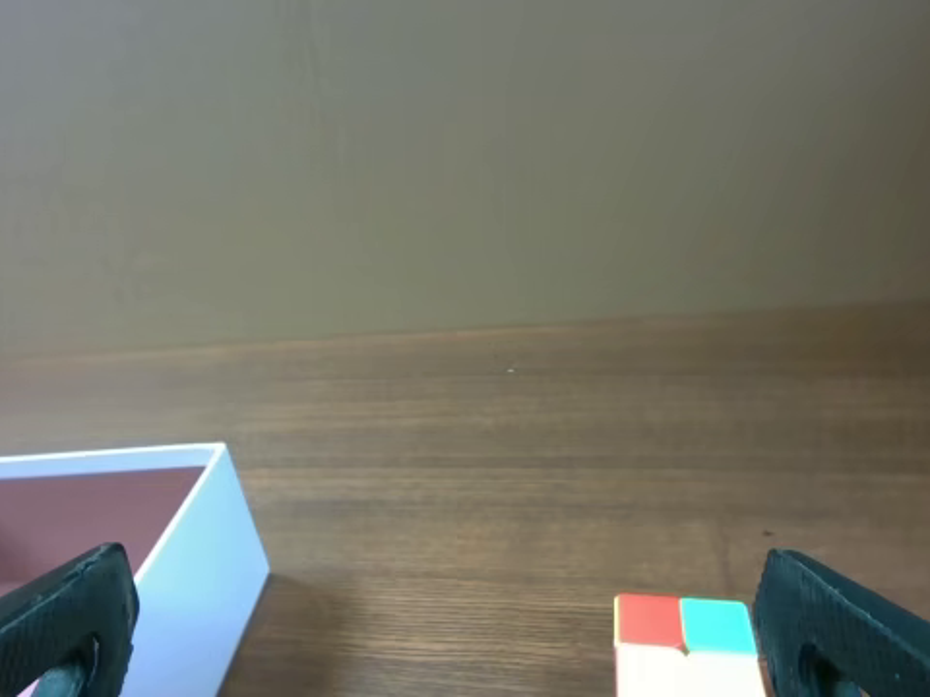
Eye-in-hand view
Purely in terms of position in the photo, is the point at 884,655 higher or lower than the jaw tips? lower
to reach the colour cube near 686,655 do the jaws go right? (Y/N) Y
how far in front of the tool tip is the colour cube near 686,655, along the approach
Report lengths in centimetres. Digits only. 8.9
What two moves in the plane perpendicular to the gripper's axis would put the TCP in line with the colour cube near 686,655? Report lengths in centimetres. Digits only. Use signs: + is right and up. 8.5, -12.6
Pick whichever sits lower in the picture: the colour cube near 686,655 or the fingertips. the colour cube near 686,655
